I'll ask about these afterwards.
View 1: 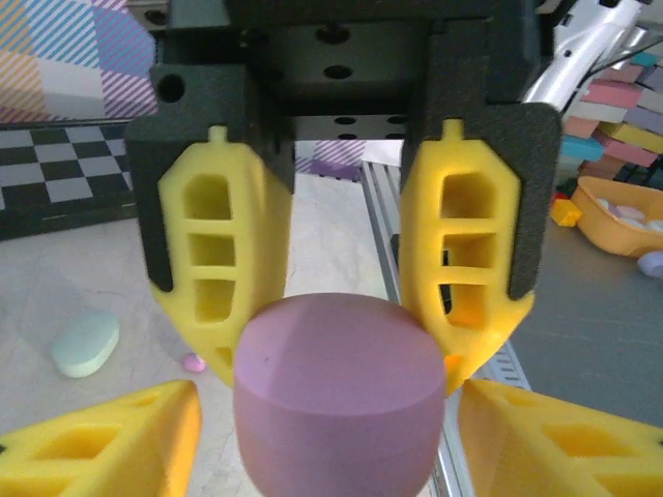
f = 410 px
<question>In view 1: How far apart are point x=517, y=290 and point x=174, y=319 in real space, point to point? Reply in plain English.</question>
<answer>That's roughly 0.08 meters.</answer>
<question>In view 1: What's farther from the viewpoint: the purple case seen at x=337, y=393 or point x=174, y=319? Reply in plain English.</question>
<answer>Point x=174, y=319 lies farther out.</answer>
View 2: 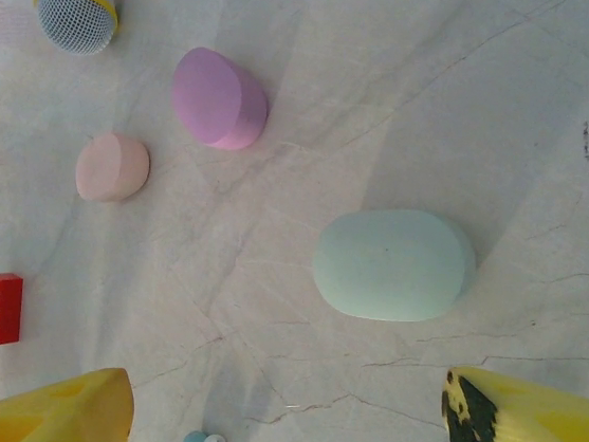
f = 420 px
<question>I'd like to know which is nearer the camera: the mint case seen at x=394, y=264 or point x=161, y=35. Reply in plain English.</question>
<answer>The mint case seen at x=394, y=264 is closer to the camera.</answer>
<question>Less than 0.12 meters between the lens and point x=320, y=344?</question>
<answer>nope</answer>
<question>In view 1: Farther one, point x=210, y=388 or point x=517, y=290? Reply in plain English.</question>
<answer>Point x=210, y=388.</answer>
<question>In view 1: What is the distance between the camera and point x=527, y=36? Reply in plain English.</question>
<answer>Its depth is about 0.07 meters.</answer>
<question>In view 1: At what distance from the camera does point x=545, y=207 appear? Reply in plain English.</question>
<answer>The depth is 0.08 meters.</answer>
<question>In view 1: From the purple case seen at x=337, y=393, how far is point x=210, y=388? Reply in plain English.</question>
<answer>Roughly 0.33 meters in a straight line.</answer>
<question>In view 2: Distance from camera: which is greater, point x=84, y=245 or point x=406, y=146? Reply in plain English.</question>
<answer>That's point x=84, y=245.</answer>
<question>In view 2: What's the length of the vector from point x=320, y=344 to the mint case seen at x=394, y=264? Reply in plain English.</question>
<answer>approx 0.07 meters</answer>
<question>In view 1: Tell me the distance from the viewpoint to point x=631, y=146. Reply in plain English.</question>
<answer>I'd estimate 0.80 meters.</answer>
